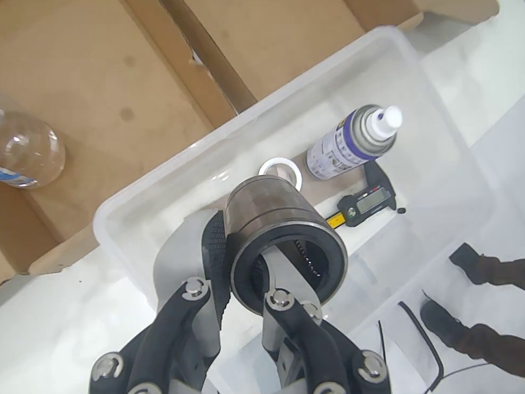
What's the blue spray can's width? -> Around 0.041 meters, I'd say.
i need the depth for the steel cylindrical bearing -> 0.117 meters or so.
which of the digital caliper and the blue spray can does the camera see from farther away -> The digital caliper is further away.
